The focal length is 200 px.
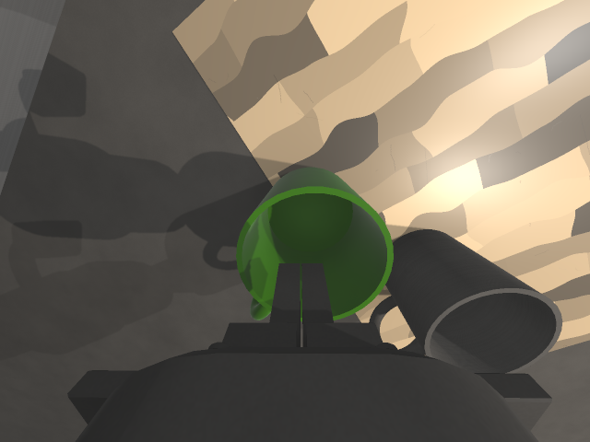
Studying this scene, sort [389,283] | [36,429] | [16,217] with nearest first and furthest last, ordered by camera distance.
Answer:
[389,283]
[16,217]
[36,429]

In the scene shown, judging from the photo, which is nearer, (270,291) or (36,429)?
(270,291)

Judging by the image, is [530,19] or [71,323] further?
[71,323]

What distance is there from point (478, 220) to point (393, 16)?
171mm

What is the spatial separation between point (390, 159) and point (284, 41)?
11.4 cm

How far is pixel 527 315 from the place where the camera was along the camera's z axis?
13.1 cm

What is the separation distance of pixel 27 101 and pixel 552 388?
820 millimetres

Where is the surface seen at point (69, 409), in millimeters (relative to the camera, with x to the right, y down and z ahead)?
(-349, 292, 314)

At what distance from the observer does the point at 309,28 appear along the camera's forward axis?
0.446ft

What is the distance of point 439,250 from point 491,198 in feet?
0.24

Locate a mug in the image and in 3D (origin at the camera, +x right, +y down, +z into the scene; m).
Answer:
[315,241], at (0.019, 0.019, 0.187)

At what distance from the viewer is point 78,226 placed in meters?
0.20

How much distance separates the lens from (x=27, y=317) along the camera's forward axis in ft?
0.81

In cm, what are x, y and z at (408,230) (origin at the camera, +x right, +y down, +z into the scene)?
(10.3, 0.9, 18.3)

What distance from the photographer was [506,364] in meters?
0.13

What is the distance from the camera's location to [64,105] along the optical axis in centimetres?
16.1

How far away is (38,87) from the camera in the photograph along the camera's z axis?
15.7cm

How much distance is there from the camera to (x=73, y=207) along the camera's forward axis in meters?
0.19
